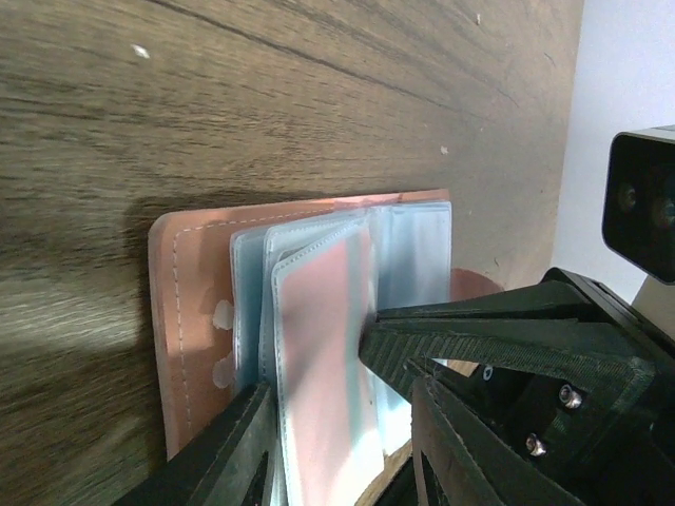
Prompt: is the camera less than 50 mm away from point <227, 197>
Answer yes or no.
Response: no

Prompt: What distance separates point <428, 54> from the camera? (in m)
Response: 0.170 m

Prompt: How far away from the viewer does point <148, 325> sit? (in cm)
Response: 8.1 cm

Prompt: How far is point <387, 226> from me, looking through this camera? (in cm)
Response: 14.5 cm

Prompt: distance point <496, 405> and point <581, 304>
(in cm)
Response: 4.8 cm

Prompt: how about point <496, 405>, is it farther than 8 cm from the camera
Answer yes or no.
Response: yes

